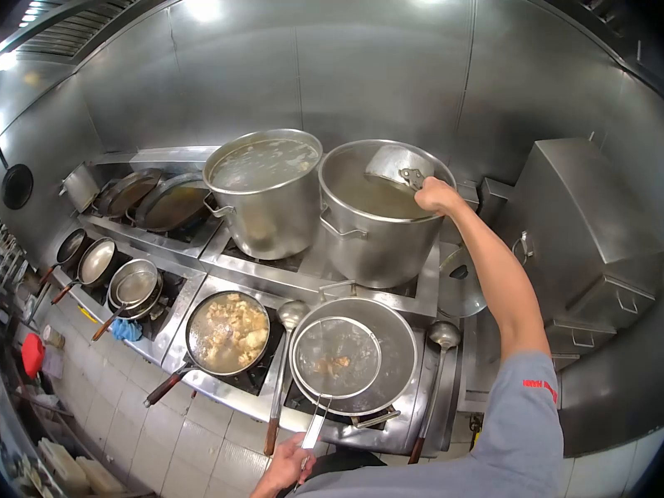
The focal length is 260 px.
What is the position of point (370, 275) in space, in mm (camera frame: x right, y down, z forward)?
(121, 83, 787)

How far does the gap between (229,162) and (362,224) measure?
48.1 centimetres

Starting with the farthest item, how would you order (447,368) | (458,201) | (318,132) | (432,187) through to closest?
(318,132) → (447,368) → (432,187) → (458,201)

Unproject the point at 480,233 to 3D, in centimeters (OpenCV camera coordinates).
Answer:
(22.5, -2.4, 34.0)

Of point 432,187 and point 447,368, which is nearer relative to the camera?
point 432,187

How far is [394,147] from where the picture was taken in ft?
1.988

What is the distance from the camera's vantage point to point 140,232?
3.079ft

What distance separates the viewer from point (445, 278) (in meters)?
0.870

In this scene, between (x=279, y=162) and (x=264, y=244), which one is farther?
(x=264, y=244)

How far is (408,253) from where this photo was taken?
70.3cm

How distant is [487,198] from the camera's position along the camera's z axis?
2.581 ft

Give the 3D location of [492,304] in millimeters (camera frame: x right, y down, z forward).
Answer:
(244, 84, 326)

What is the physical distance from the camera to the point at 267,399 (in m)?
0.649

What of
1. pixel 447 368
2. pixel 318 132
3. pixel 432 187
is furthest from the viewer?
pixel 318 132

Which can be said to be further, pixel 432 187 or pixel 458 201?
pixel 432 187

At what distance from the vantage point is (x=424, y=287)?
2.568ft

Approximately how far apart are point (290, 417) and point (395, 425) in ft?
1.025

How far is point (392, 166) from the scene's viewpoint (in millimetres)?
600

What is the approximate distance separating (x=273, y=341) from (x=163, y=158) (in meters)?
1.072

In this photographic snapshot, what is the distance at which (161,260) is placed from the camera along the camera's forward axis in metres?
0.957

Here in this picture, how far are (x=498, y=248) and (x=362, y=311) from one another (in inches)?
16.53

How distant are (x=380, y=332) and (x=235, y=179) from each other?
599mm

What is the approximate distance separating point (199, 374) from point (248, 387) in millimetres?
185
